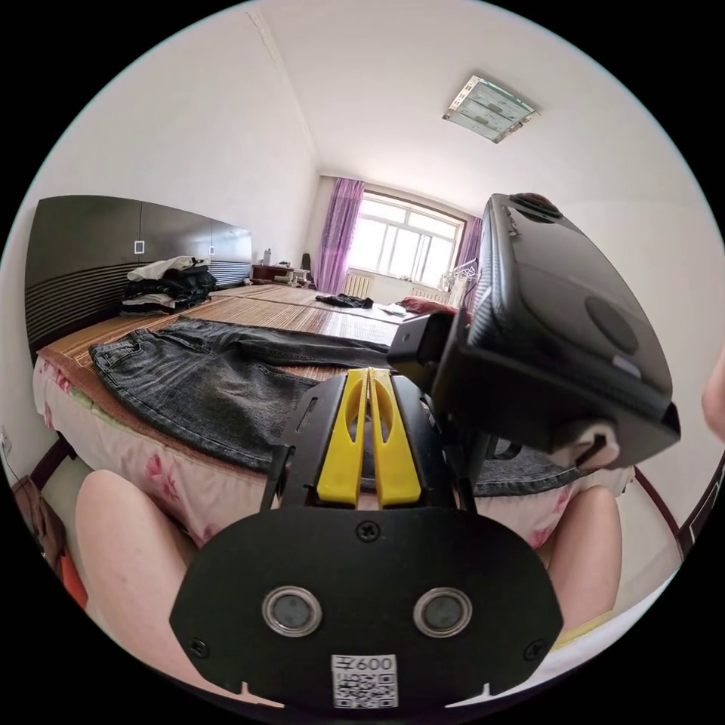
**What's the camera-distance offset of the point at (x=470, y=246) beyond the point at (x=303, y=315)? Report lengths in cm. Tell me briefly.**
The point at (x=470, y=246) is farther by 279.4cm.

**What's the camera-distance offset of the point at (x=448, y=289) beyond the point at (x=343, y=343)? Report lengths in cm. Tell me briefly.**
The point at (x=448, y=289) is farther by 341.4cm.

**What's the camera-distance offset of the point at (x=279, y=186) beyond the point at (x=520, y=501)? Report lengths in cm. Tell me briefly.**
The point at (x=279, y=186) is farther by 199.0cm.

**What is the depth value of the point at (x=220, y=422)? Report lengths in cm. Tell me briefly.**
The camera is 33.5cm from the point at (x=220, y=422).

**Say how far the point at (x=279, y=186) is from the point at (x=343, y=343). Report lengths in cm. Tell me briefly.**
~319.6cm

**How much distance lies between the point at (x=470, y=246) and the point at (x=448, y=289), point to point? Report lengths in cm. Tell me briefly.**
About 119.1cm.

